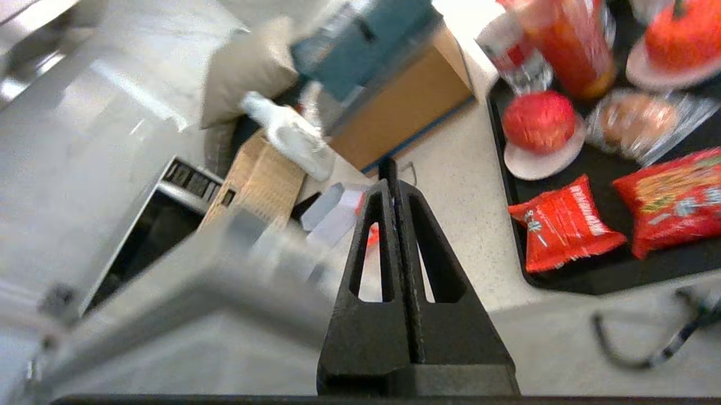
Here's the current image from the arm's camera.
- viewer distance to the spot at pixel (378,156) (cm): 70
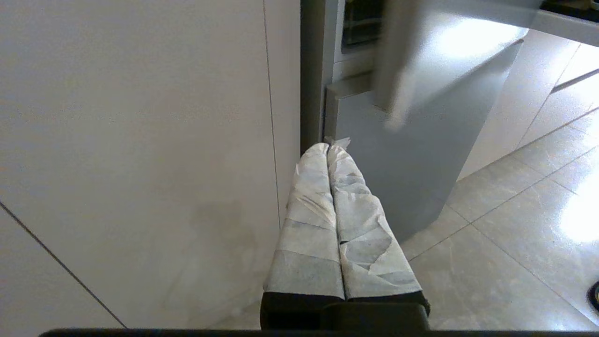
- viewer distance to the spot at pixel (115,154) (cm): 46
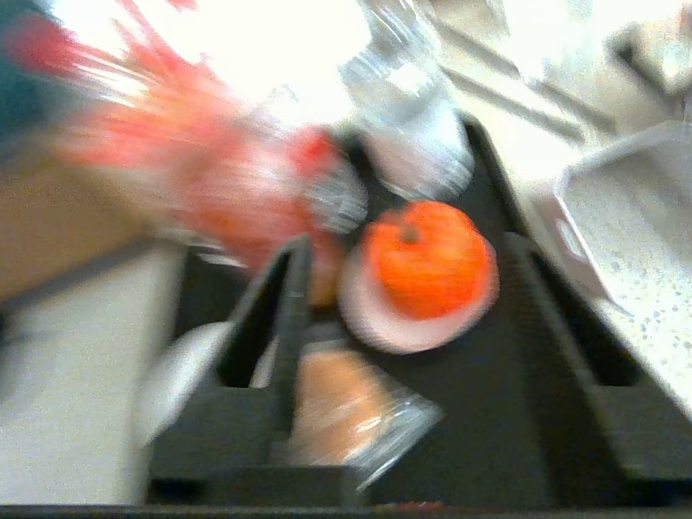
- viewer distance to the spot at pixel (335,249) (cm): 37
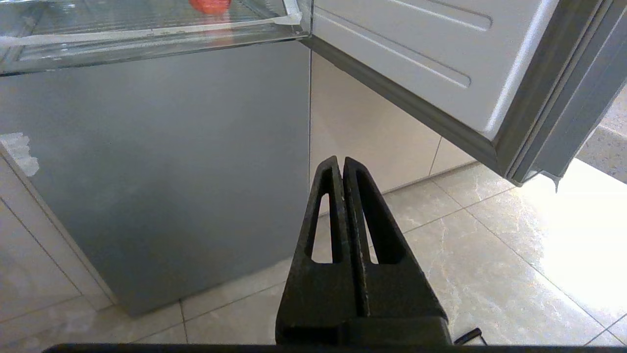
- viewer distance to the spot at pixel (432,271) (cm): 115
